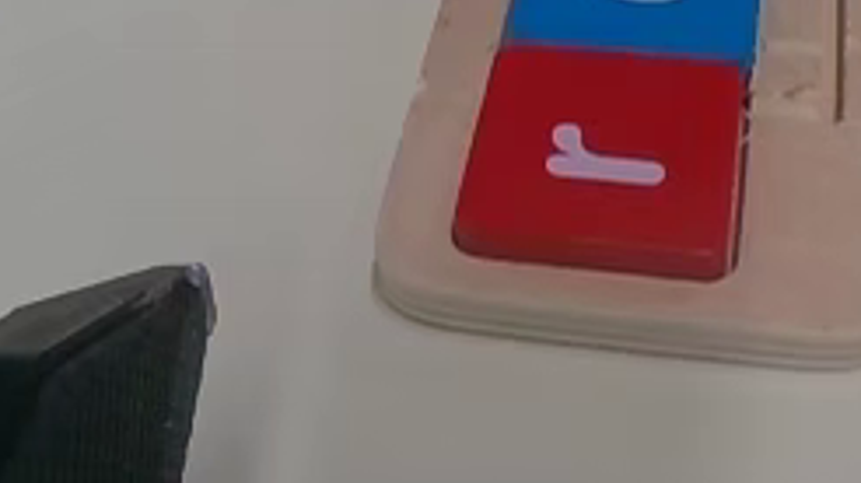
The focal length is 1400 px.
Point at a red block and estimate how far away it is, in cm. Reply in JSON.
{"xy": [607, 159], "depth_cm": 17.2}
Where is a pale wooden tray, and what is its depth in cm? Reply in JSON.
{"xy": [817, 285], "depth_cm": 16.7}
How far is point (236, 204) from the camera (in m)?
0.175
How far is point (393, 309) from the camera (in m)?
0.168
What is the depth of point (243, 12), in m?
0.194
